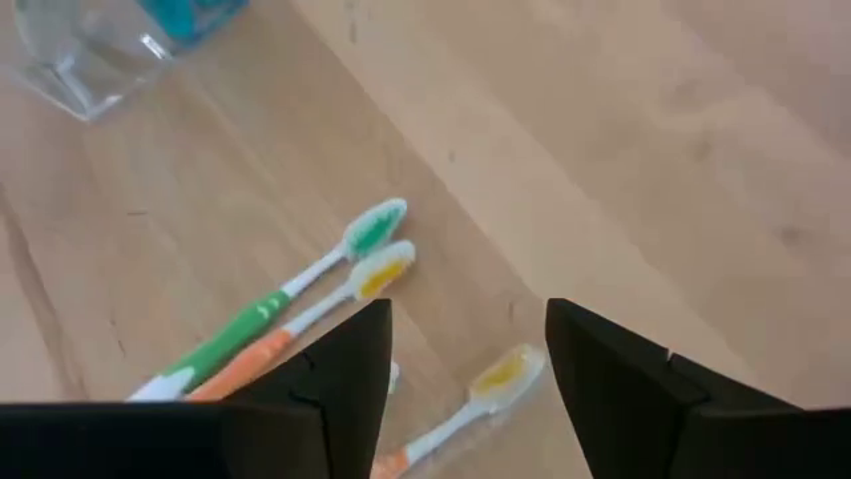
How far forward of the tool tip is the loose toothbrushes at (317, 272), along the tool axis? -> Approximately 75 mm.
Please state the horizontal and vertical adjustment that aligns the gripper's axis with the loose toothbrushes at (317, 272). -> It's 59 mm left and 22 mm down in the gripper's frame.
